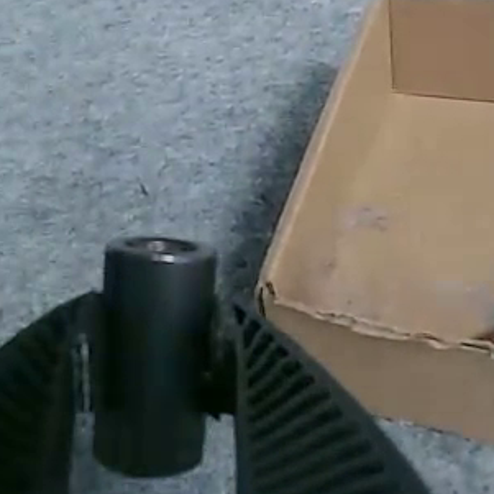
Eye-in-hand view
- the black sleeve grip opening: 2.0 cm.
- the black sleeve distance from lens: 11.9 cm.
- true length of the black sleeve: 3.9 cm.
